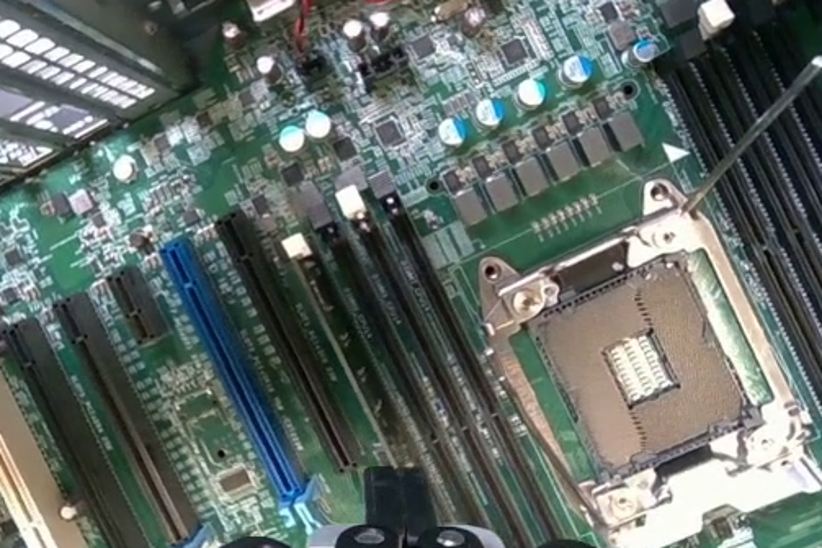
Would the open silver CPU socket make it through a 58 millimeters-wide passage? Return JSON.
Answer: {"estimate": false}
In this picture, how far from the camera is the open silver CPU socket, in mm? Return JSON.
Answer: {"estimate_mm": 202}
